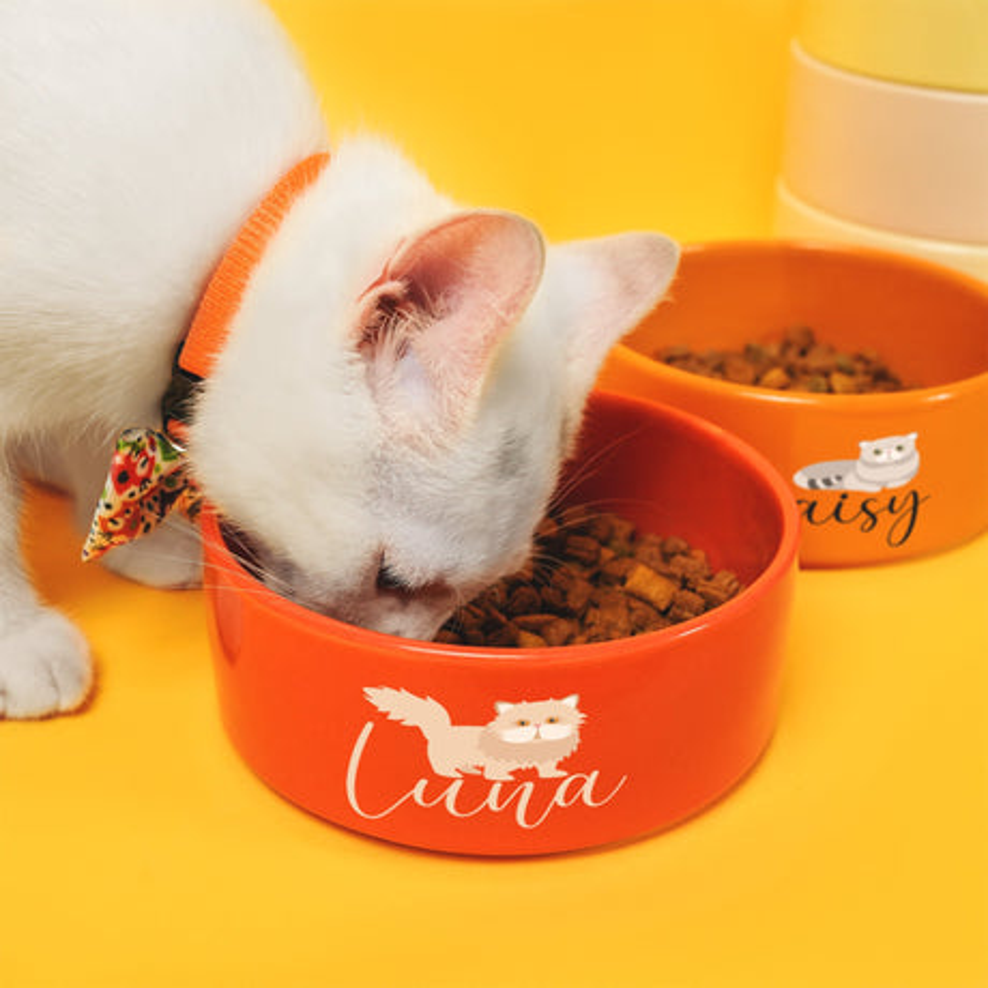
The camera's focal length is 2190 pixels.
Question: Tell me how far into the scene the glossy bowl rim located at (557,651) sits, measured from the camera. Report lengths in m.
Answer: 0.500 meters.

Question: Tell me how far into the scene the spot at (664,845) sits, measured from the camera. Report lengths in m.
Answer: 0.538 meters.

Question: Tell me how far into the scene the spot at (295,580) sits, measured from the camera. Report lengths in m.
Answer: 0.543 meters.

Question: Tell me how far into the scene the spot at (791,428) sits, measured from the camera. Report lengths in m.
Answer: 0.632 meters.

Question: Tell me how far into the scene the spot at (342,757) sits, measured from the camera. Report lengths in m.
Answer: 0.518 meters.

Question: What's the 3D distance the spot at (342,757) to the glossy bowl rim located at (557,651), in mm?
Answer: 60 millimeters.

